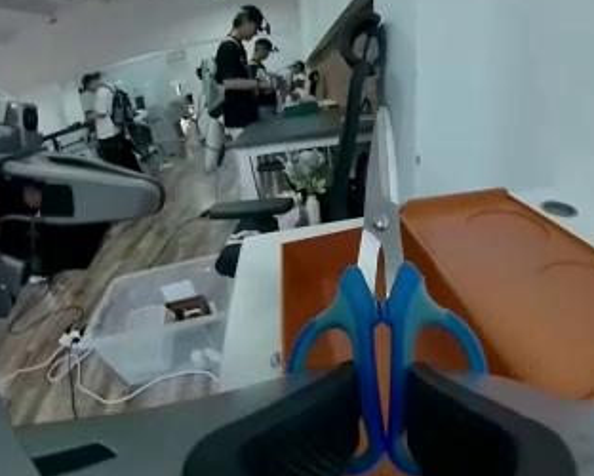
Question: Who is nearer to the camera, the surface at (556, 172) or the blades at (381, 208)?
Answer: The blades at (381, 208).

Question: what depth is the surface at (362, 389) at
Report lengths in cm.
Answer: 10 centimetres.

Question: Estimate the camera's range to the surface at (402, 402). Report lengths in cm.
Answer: 10 centimetres.

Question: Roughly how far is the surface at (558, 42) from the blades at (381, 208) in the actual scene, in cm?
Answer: 65 centimetres.

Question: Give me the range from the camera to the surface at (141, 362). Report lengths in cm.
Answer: 128 centimetres.

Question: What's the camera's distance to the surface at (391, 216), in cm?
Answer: 13 centimetres.

